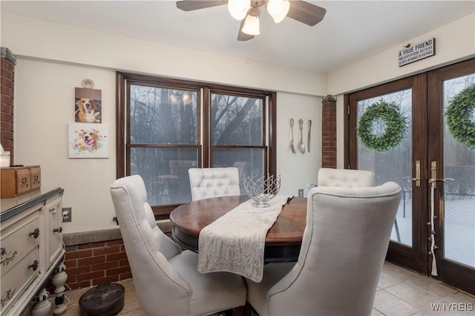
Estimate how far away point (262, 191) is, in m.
2.008
